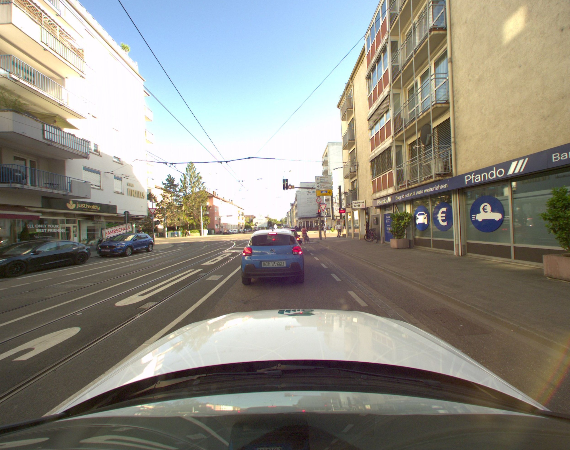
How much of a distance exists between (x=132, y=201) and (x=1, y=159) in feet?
30.9

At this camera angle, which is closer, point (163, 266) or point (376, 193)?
point (163, 266)

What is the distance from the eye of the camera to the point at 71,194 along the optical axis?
1464 cm

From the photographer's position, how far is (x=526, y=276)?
483cm

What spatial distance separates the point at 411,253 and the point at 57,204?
21499mm

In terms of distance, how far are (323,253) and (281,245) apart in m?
7.08

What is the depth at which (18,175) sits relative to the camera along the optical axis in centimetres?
1317

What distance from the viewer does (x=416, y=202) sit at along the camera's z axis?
36.4ft

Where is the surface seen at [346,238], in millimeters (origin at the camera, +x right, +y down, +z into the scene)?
(6158, 1288, 21848)

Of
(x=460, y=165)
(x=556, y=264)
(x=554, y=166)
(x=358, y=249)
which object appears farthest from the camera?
(x=358, y=249)

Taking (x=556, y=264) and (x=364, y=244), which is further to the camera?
(x=364, y=244)

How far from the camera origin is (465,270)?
5825 mm

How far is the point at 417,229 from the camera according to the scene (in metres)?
11.3

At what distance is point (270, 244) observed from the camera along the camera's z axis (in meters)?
5.78

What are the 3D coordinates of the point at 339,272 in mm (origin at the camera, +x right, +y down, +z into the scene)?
(1835, 1584, 7307)

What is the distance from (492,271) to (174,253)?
53.4 ft

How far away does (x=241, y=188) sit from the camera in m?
21.3

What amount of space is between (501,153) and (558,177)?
2.28m

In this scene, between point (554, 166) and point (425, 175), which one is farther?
point (425, 175)

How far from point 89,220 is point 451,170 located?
24.7m

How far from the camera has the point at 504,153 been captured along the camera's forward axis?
624 centimetres

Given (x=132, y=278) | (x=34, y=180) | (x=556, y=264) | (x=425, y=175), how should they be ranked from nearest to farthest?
(x=556, y=264) → (x=132, y=278) → (x=425, y=175) → (x=34, y=180)

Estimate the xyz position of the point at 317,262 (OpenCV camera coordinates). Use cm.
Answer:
(138, 158, 932)
